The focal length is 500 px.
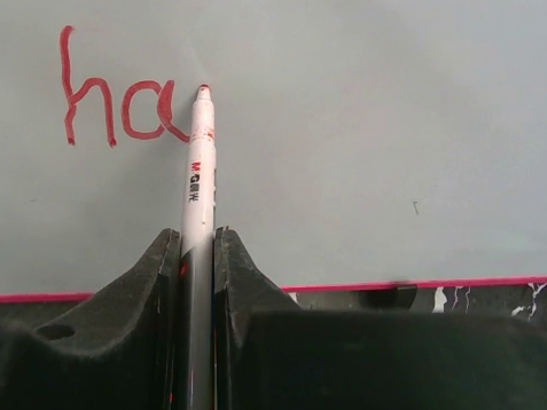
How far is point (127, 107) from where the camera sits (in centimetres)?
18.5

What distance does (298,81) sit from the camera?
0.191 m

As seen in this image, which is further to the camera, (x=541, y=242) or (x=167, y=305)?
(x=541, y=242)

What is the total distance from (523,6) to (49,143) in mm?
185

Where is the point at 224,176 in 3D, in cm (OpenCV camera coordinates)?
(-2.2, -1.3, 21.9)

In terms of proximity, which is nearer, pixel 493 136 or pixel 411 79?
pixel 411 79

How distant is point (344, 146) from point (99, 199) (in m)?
0.110

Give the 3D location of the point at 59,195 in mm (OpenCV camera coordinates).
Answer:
(-94, -4, 209)

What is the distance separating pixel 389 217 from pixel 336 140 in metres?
0.063

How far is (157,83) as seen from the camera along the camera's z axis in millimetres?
180

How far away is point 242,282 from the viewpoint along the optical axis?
4.00 inches

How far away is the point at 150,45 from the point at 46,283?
0.146 metres

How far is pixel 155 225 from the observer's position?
23.3 cm

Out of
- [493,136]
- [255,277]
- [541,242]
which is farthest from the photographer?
[541,242]

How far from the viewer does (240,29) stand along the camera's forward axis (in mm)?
171

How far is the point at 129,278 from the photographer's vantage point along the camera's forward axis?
0.103m

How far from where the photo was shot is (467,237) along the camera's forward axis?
28.3 centimetres

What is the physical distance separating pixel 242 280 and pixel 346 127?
0.409 feet

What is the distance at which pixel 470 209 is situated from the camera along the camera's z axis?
0.266 m

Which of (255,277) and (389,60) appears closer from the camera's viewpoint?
(255,277)

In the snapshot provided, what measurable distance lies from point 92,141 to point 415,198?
15.6 cm

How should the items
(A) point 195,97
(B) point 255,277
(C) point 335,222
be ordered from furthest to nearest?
1. (C) point 335,222
2. (A) point 195,97
3. (B) point 255,277

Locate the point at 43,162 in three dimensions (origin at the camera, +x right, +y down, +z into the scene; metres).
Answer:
(-0.094, -0.018, 0.195)
